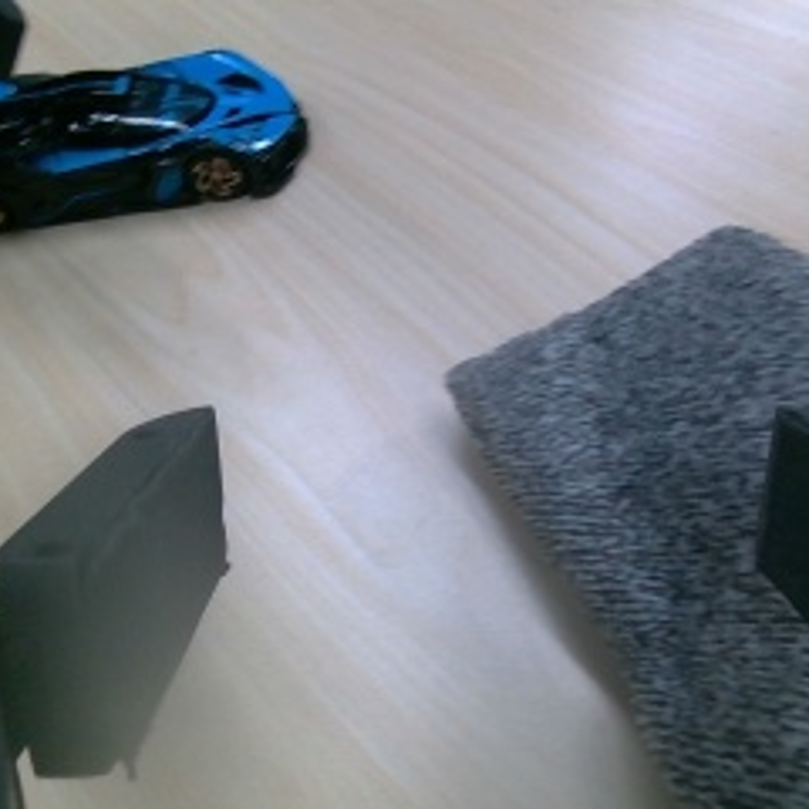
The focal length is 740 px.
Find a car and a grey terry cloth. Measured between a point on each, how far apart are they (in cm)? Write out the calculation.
Car: pixel (32, 150), depth ≈ 26.4 cm
Grey terry cloth: pixel (618, 406), depth ≈ 18.0 cm
Offset in the image plane ≈ 21.2 cm
Depth offset = 26.4 - 18.0 = 8.4 cm
Straight-line distance = sqrt(offset in the image plane^2 + depth offset^2) = sqrt(21.2^2 + 8.4^2) = 22.8 cm
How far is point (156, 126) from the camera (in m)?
0.269
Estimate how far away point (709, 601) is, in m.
0.145
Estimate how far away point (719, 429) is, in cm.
15.7
